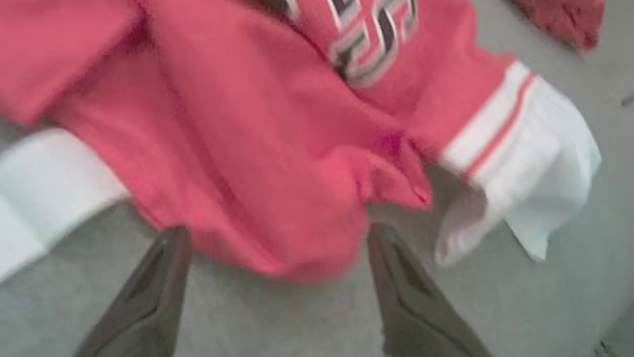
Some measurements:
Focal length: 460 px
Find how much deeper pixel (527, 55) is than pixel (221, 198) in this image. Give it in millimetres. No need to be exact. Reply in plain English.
Seen from the camera, pixel (527, 55) lies further off than pixel (221, 198) by about 246 millimeters.
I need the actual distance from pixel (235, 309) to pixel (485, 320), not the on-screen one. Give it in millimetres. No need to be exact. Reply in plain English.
Between pixel (235, 309) and pixel (485, 320), the distance is 131 millimeters.
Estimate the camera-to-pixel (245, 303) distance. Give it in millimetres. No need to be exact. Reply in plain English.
The range from the camera to pixel (245, 303) is 142 millimeters.
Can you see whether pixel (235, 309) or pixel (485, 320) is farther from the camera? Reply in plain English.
Comparing how far pixel (235, 309) and pixel (485, 320) are from the camera, the farther is pixel (485, 320).
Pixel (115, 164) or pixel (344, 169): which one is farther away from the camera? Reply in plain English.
When pixel (115, 164) and pixel (344, 169) are compared by camera distance, the farther is pixel (344, 169).
